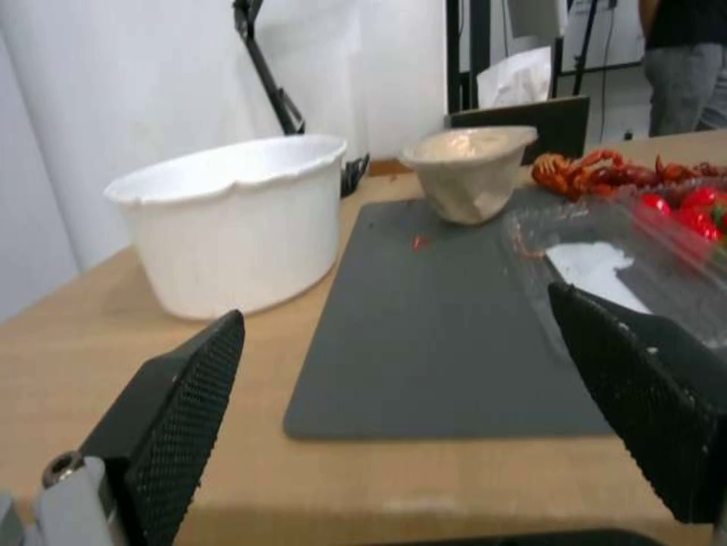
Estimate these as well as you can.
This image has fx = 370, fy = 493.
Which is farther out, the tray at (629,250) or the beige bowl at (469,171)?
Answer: the beige bowl
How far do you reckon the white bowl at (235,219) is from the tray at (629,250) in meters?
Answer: 0.319 meters
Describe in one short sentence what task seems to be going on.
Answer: A robot gripper seems to be handling food items and containers on a table.
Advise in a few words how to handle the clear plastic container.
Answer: Grip gently so it doesn't crush.
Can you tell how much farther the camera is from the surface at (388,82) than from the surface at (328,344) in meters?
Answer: 0.417 meters
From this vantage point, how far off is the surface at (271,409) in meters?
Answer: 0.228 meters
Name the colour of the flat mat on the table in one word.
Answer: Grey
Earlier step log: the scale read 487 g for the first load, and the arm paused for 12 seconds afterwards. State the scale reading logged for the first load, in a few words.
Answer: 487 g
